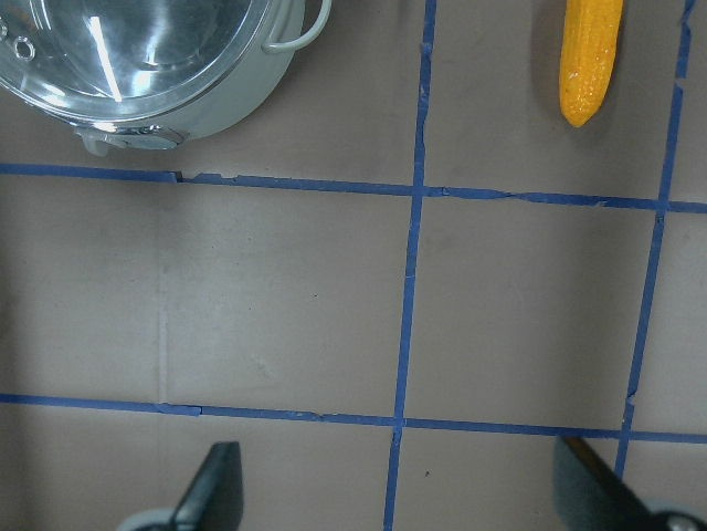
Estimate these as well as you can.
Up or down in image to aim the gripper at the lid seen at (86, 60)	Up
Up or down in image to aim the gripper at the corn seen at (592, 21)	Up
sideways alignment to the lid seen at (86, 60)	Left by 22 cm
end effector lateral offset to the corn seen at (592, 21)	Right by 19 cm
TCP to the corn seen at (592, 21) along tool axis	30 cm
